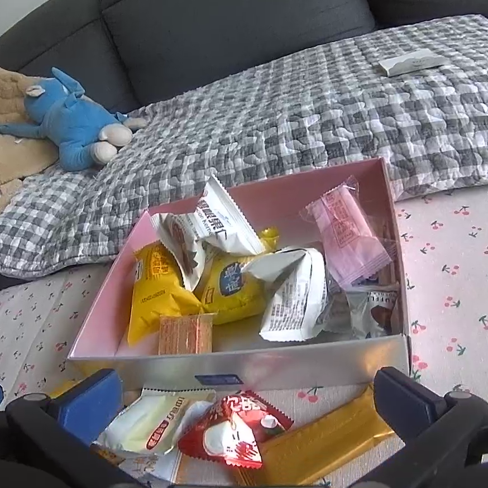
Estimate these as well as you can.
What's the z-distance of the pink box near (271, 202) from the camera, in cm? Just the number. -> 39.8
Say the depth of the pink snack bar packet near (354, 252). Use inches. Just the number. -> 10.5
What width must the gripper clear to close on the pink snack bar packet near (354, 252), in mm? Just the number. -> 36
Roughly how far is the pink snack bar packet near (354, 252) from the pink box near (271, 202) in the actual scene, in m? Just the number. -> 0.149
